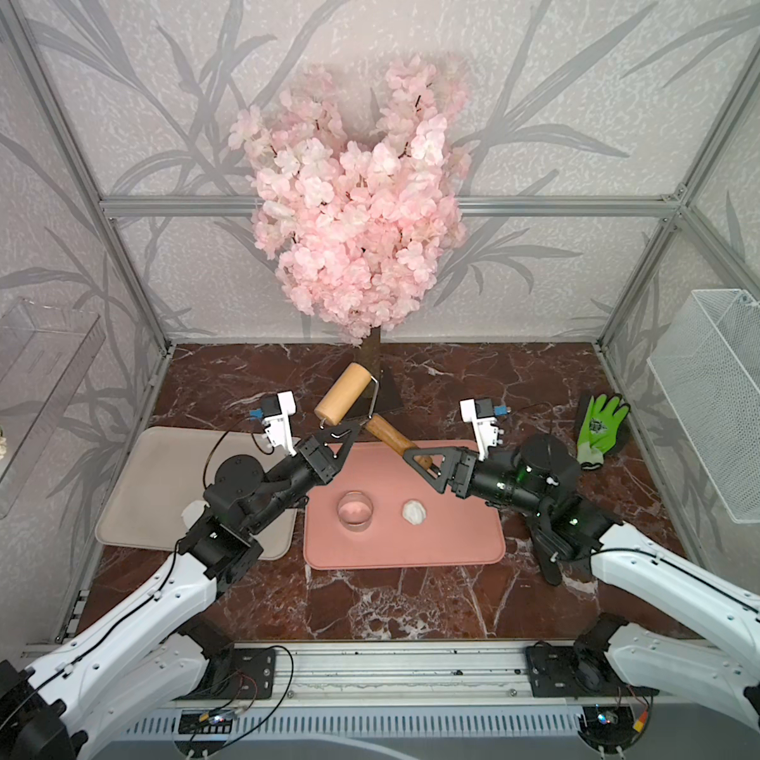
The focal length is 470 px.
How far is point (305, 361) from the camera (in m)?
1.194
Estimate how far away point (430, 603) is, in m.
0.824
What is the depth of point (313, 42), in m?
0.765
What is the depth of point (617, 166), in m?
0.924
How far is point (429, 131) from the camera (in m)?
0.551
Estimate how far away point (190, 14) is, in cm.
73.4
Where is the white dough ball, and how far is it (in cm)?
(413, 512), 89.9 cm
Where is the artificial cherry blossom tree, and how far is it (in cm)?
(357, 227), 64.4 cm
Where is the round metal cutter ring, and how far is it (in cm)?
(354, 508), 93.7 cm
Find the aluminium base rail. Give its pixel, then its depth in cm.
(329, 700), 73.7 cm
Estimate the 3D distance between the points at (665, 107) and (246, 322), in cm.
99.6
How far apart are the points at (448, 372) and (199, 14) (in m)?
0.845
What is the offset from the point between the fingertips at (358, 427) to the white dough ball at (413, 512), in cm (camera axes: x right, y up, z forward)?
10.5, -18.5, 20.8
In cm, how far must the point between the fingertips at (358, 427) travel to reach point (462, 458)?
15.6
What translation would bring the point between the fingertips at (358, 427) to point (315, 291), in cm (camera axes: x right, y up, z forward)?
-6.4, 20.3, 0.9
